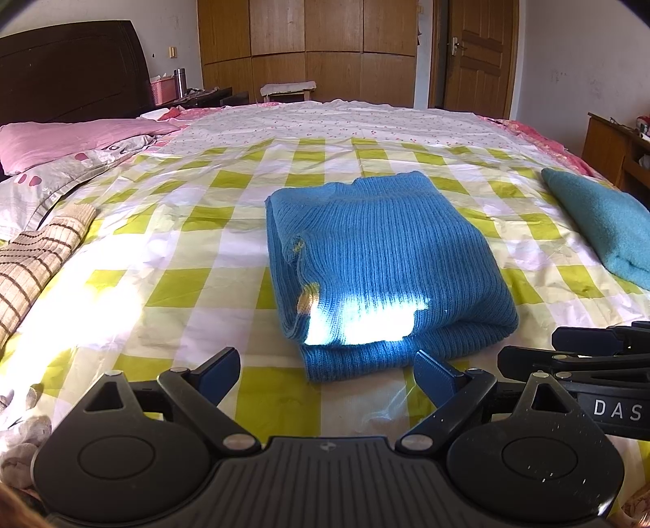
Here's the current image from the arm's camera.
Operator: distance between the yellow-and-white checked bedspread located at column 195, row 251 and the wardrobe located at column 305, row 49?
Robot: 226.2 centimetres.
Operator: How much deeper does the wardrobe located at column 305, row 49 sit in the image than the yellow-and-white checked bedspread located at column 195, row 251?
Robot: 146.4 centimetres.
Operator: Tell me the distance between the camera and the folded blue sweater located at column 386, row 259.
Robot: 21.6 centimetres.
